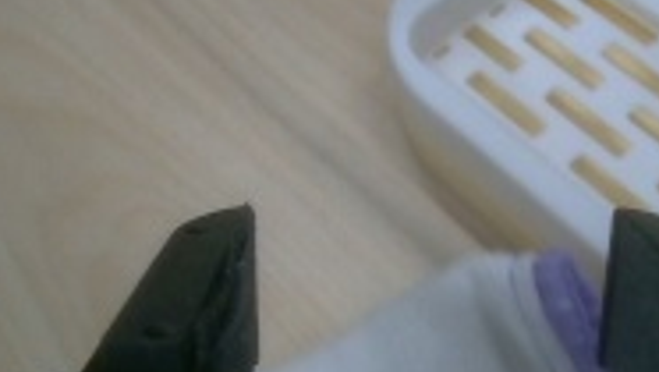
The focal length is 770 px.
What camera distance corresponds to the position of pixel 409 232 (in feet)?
0.564

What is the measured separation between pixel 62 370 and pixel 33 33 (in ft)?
0.335

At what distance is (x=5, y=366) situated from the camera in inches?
6.73

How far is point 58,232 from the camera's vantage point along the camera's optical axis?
0.187 meters

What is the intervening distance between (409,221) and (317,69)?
5.1cm

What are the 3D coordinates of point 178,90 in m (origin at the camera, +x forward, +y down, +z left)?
(0.203, -0.025, 0.039)

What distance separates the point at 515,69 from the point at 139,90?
0.097 metres

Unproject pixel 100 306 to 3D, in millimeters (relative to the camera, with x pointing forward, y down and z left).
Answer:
(175, 27, 51)

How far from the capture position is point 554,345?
0.136 meters

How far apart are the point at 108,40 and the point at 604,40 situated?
0.131 m

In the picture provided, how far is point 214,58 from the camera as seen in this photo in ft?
0.680

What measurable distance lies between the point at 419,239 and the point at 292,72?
59mm

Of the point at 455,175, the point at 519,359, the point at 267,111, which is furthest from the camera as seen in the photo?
the point at 267,111

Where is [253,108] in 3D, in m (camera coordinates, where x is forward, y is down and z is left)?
(0.197, -0.020, 0.019)

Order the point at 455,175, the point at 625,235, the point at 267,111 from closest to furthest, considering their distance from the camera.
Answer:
the point at 625,235, the point at 455,175, the point at 267,111

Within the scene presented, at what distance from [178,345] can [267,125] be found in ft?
0.418

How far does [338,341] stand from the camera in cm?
16.0

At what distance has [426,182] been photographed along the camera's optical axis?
178 mm

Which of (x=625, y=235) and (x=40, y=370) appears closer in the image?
(x=625, y=235)

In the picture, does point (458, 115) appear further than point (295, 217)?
No

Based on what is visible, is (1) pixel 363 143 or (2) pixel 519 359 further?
(1) pixel 363 143

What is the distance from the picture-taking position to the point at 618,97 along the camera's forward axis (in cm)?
16.7

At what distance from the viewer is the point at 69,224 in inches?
7.38
